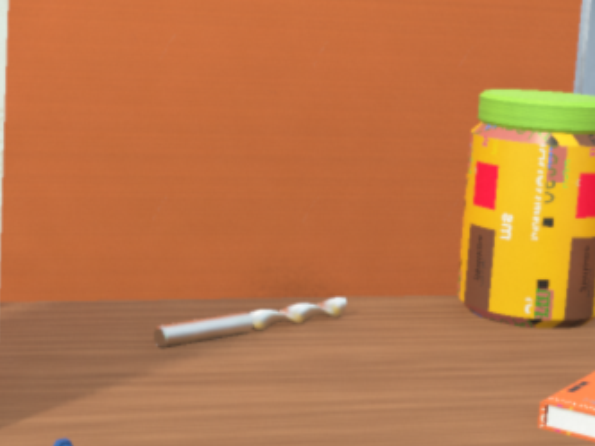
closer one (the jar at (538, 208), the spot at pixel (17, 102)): The jar at (538, 208).
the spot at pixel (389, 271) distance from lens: 1041 millimeters.
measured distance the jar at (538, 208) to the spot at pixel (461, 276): 58 millimeters.
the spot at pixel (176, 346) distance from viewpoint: 575 millimeters.
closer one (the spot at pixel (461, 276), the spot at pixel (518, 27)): The spot at pixel (461, 276).
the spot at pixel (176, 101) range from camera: 959 millimeters.
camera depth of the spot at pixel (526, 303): 645 millimeters.
